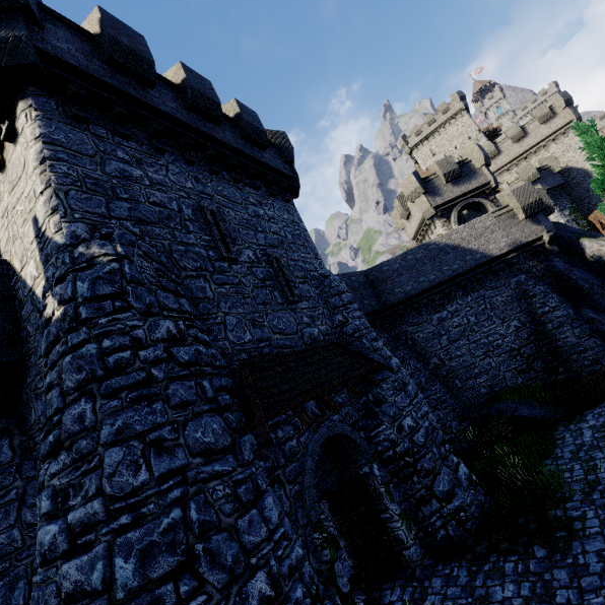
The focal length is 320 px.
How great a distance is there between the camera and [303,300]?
11176 mm

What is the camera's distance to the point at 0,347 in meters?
6.87

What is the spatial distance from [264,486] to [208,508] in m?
1.34

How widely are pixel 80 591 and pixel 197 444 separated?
198 centimetres

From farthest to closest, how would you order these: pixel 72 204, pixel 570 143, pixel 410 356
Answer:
pixel 570 143 → pixel 410 356 → pixel 72 204

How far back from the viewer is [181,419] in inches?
202

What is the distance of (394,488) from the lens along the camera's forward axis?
31.0ft

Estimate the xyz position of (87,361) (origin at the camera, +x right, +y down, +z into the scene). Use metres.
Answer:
(-3.39, 0.94, 5.23)

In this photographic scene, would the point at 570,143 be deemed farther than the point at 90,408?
Yes

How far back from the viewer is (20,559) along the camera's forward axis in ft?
19.9

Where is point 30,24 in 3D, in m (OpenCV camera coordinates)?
(-6.15, -6.30, 7.30)

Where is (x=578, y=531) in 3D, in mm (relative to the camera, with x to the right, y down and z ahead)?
(6349, 5264, 7519)

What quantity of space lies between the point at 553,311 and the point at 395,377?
11798mm

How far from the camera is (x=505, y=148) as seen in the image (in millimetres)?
37875

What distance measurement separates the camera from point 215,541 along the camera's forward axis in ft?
14.5

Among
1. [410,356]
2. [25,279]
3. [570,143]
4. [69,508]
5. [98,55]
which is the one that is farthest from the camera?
[570,143]

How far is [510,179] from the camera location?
37999mm

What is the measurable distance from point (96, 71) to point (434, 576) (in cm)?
1543

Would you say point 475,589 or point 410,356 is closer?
point 475,589

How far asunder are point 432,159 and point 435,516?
188ft

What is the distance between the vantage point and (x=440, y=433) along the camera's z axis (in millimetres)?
11462

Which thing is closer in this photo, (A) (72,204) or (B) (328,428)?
(A) (72,204)

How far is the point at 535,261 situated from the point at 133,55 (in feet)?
69.1
